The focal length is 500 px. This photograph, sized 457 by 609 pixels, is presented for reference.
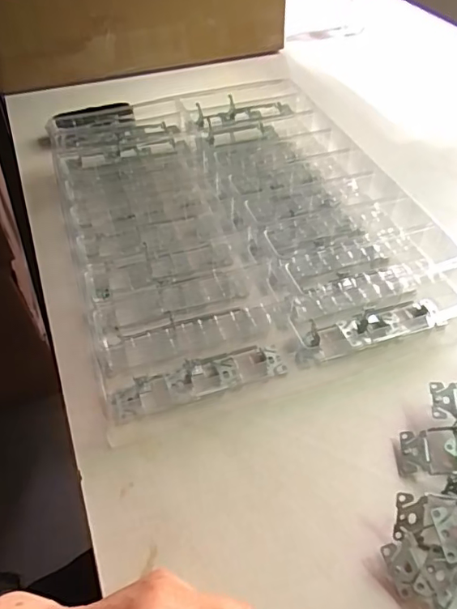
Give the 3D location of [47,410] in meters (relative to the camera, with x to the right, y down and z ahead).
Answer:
(-0.431, 0.253, 1.209)

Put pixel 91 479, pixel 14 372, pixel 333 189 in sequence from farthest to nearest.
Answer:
1. pixel 14 372
2. pixel 333 189
3. pixel 91 479

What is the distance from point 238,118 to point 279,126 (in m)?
0.06

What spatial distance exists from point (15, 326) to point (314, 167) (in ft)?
2.61

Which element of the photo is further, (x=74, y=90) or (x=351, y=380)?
(x=74, y=90)

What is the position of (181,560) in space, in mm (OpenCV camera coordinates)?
(-32, 173, 337)

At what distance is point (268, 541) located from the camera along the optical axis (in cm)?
34.4

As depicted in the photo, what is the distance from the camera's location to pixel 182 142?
642 millimetres

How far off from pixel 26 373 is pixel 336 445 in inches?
37.71

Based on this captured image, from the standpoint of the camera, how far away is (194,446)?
0.39 m

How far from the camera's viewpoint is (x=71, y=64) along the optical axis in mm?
890

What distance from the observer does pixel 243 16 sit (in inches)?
33.76

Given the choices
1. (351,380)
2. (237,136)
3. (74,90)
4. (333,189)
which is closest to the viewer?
(351,380)

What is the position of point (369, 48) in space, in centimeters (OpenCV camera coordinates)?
(28.0, -50.8, 98.9)

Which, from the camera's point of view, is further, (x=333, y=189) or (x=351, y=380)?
(x=333, y=189)

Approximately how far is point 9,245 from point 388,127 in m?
0.71

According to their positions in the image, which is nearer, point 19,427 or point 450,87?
point 450,87

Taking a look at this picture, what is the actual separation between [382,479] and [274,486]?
82 millimetres

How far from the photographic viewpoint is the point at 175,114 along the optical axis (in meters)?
0.65

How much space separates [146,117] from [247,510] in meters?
0.50

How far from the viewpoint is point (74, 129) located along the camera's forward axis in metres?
0.66

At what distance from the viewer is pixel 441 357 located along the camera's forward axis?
0.45m

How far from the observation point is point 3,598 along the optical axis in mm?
292
